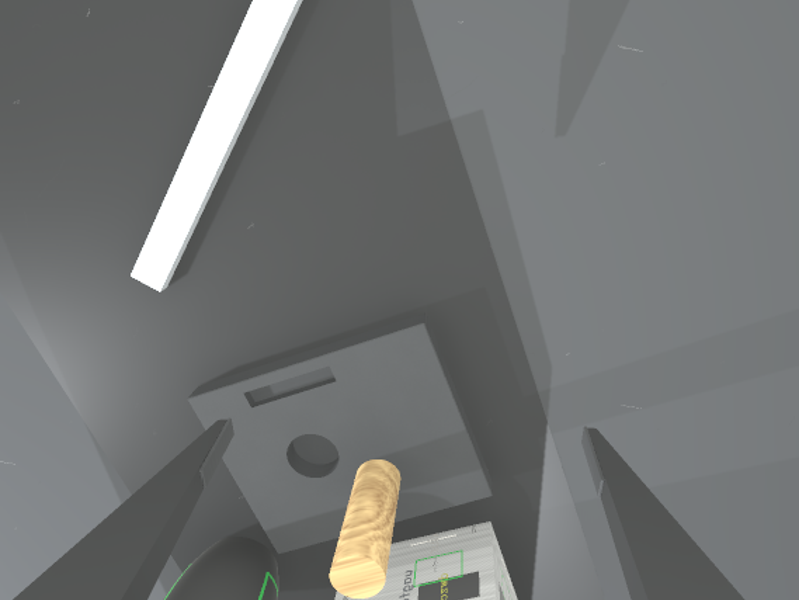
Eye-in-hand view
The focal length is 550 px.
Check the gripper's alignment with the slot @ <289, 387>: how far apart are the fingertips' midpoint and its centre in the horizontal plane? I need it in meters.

0.067 m.

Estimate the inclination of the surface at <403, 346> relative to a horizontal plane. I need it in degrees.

0°.

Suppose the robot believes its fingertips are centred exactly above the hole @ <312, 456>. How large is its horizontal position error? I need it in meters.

0.084 m.

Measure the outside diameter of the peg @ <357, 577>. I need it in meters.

0.021 m.

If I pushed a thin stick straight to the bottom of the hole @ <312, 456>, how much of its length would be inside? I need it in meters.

0.010 m.

